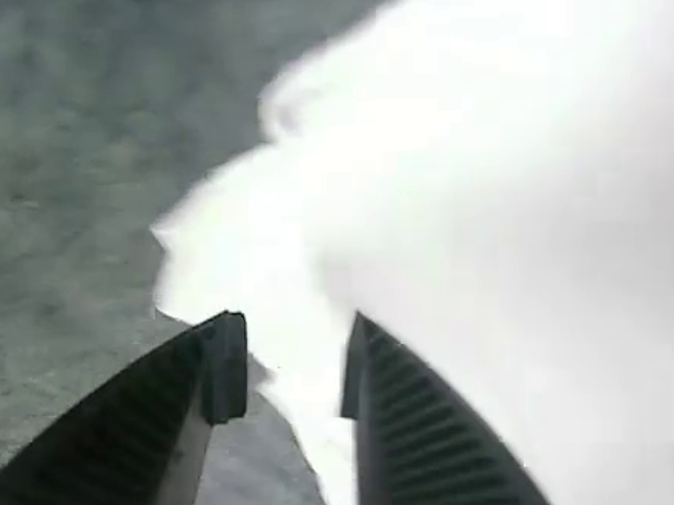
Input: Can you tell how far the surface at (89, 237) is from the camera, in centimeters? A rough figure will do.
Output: About 18 centimeters from the camera.
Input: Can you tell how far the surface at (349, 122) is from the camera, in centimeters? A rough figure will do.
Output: About 17 centimeters from the camera.
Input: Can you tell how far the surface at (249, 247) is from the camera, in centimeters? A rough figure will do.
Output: About 19 centimeters from the camera.
